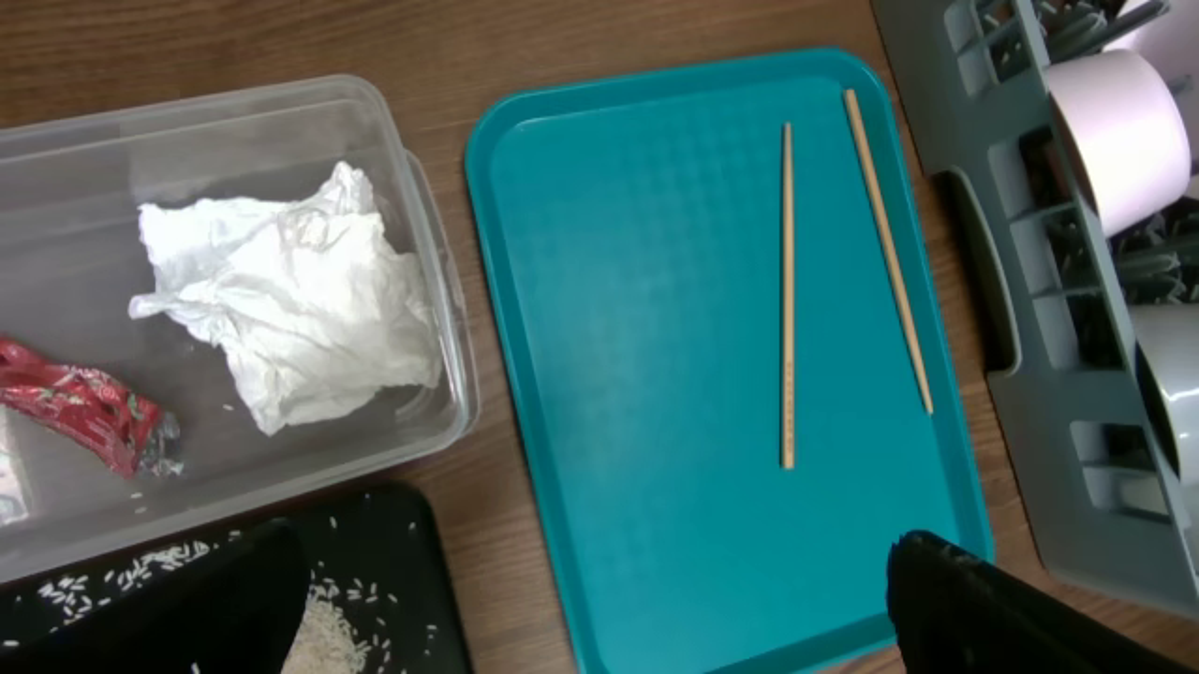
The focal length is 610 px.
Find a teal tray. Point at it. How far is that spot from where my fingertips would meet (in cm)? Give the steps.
Where the fingertips would meet: pixel (594, 554), depth ~ 9.5 cm
Teal tray: pixel (718, 553), depth ~ 40.8 cm
Ahead = object depth - fingertip depth = 40.8 - 9.5 = 31.3 cm
Right of the fingertips ~ 8.0 cm
Down from the fingertips ~ 11.0 cm
Straight-line distance = sqrt(ahead**2 + right**2 + down**2) = sqrt(31.3**2 + 8.0**2 + 11.0**2) = 34.1 cm
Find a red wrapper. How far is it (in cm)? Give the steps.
Pixel: (72, 399)
Edges: (69, 437), (106, 375)
Size in pixels = sqrt((106 - 69)**2 + (437 - 375)**2) = 72 px
Real size ~ 3.9 cm
Depth = focal length * real size / size in pixels = 610 * 3.9 / 72 = 33.0 cm
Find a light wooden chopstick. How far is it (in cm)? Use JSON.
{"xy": [851, 96], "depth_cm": 44.1}
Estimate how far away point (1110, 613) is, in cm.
46.0
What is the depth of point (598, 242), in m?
0.406
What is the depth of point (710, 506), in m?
0.409
